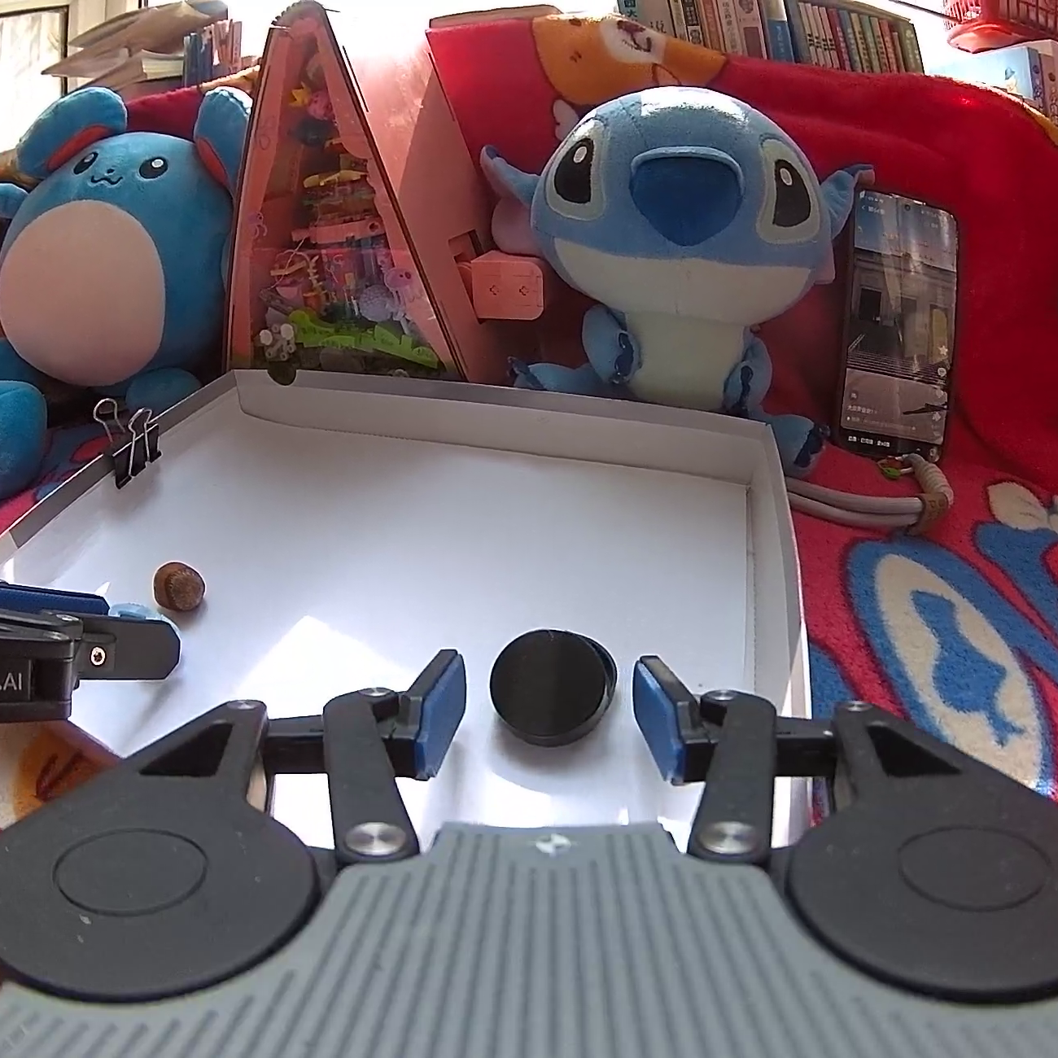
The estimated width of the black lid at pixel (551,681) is 34 millimeters.
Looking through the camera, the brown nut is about 189 millimeters away.
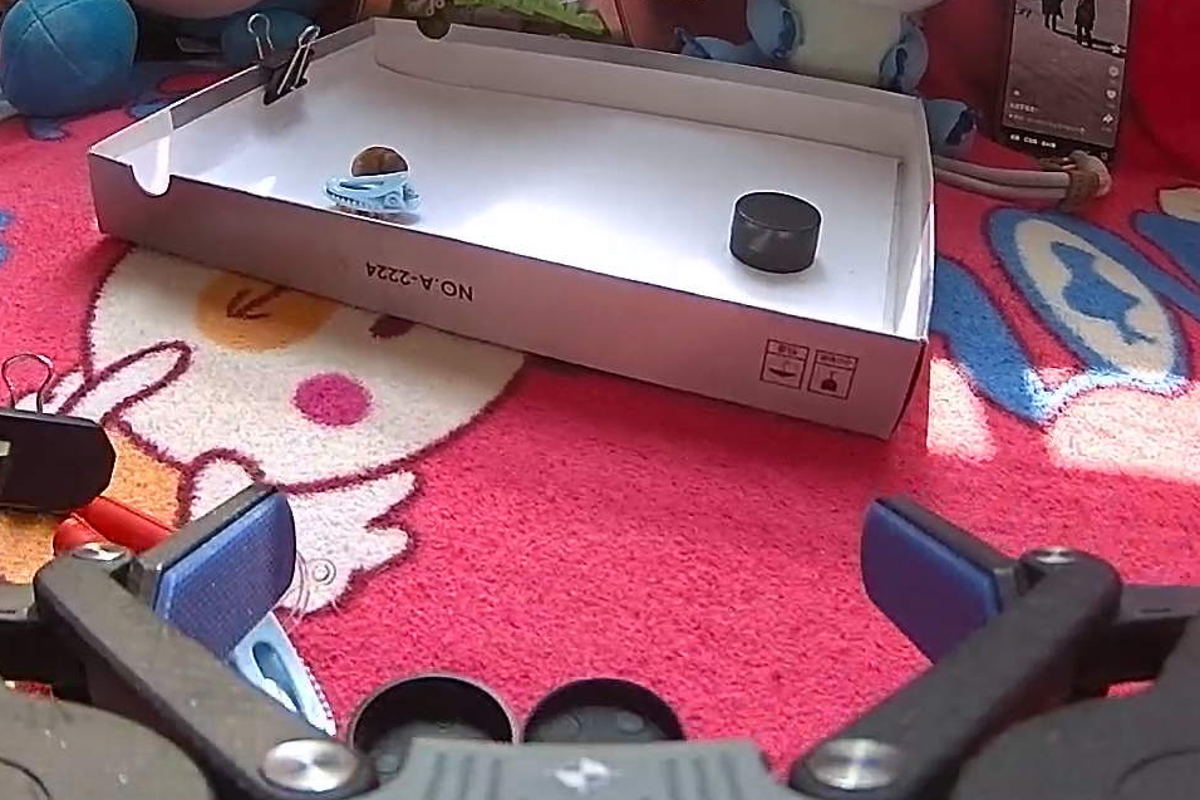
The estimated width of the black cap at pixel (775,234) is 32 millimeters.
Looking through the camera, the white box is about 400 millimeters away.
